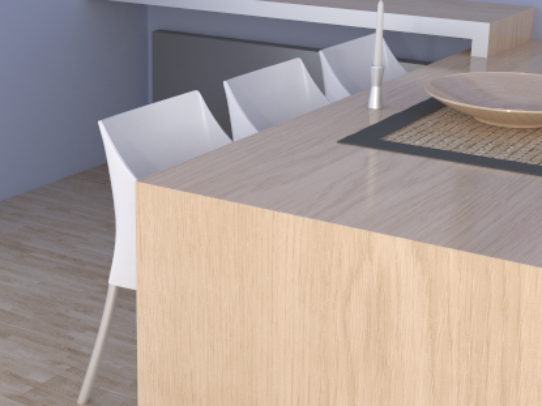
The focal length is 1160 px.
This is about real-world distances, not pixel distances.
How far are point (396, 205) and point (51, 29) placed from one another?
2708 mm

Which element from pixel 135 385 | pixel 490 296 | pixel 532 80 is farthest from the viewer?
pixel 532 80

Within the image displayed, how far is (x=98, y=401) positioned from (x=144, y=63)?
2.61 meters

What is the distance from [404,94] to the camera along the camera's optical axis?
11.7ft

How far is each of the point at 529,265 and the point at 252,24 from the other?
3.11 meters

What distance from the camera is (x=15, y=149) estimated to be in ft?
15.7

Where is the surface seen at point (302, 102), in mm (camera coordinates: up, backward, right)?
(321, -3712, 98)

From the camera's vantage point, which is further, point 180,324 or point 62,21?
point 62,21

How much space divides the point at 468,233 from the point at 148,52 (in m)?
3.34

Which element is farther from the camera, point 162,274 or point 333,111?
point 333,111

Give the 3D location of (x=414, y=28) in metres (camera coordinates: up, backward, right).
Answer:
(0.63, -4.24, 0.52)

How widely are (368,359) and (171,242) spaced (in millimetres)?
527

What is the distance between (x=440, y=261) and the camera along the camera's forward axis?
2296 millimetres

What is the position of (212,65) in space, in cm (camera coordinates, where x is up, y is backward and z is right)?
(62, -519, -27)

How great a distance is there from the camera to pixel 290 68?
145 inches

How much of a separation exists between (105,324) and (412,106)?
1.10m

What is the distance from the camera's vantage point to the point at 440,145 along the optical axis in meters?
2.99

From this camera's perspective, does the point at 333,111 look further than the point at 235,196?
Yes

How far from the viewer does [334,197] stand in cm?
256

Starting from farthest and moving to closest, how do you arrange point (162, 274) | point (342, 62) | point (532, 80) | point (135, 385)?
point (342, 62) → point (532, 80) → point (135, 385) → point (162, 274)

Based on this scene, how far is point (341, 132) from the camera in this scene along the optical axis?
10.2 feet

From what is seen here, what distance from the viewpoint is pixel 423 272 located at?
91.4 inches

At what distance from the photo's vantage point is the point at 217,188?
2.61m
